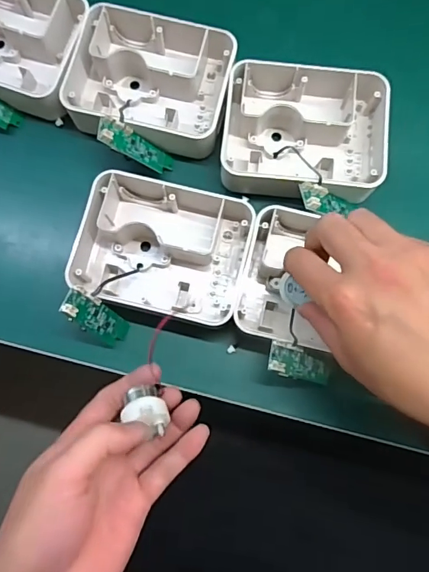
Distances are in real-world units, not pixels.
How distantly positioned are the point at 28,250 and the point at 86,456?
0.202 m

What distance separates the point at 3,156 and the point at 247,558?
0.439 meters

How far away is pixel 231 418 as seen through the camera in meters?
0.491

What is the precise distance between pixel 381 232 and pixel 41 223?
281 millimetres

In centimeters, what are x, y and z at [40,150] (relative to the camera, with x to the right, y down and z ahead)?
(-15.2, -11.9, 40.8)

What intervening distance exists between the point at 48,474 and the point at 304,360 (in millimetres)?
188

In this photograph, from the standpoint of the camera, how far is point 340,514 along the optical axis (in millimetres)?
458

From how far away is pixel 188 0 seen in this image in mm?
431

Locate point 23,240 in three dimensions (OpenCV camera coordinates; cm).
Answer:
(-16.3, -3.9, 39.9)

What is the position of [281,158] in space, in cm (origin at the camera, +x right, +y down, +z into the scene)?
(5.7, -10.7, 39.2)

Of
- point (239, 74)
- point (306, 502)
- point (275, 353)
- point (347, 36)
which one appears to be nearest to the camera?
point (275, 353)

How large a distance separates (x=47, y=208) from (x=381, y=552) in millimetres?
438

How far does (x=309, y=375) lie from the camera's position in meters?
0.347

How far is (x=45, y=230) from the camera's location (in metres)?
0.400

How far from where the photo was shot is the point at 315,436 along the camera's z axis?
19.17 inches

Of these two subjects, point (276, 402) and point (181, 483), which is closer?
point (276, 402)

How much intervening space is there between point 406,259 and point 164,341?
22.5 cm

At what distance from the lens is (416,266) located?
0.820 ft

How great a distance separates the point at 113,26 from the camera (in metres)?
0.404

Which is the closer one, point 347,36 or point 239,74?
point 239,74

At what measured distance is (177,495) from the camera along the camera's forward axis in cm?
45.8

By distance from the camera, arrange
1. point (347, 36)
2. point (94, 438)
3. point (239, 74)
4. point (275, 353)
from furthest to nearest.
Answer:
point (347, 36) > point (239, 74) > point (275, 353) > point (94, 438)

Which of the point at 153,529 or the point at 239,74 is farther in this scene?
the point at 153,529
